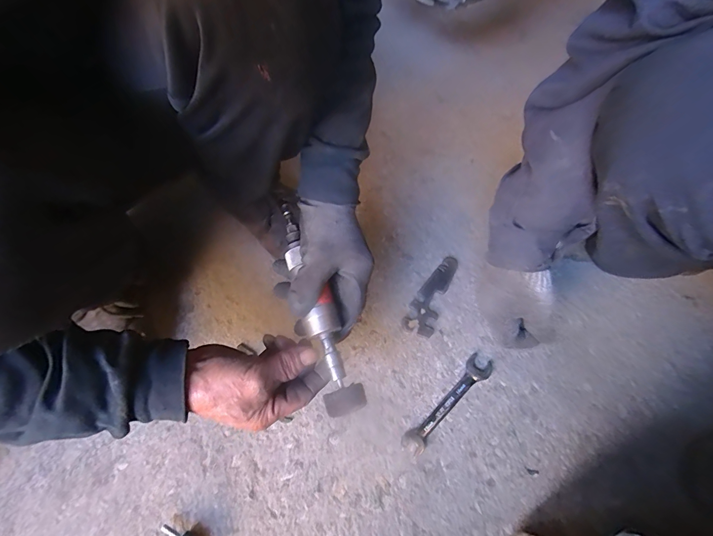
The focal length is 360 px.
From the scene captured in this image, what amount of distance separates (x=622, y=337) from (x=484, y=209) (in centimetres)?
29.2

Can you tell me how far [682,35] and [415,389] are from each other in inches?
17.38

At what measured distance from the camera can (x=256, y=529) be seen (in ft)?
1.33

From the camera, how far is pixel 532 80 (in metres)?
0.88

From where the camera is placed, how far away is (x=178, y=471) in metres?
0.43

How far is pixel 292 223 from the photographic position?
42.1 centimetres

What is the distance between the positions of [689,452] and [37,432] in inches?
27.94

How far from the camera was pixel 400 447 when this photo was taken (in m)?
0.45

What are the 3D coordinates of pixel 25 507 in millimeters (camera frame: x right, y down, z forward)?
(-367, 265, 403)

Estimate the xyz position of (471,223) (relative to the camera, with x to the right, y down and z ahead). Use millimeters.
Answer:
(203, -79, 641)

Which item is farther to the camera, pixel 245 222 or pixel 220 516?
pixel 245 222

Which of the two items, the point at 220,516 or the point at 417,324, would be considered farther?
the point at 417,324

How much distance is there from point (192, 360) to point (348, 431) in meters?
0.23

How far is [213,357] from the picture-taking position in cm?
34.3

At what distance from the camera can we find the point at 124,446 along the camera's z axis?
1.424ft

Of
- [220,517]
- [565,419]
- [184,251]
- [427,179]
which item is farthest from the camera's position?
[427,179]

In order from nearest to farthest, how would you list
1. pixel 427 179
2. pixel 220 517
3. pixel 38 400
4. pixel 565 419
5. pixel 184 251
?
pixel 38 400
pixel 220 517
pixel 565 419
pixel 184 251
pixel 427 179

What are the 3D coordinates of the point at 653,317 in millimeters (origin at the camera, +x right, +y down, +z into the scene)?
(458, 76, 560)

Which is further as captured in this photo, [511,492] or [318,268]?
[511,492]

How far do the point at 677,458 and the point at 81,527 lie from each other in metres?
0.71

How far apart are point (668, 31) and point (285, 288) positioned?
1.357 feet

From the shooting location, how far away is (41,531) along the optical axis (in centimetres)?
39.4

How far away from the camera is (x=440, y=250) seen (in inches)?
23.91
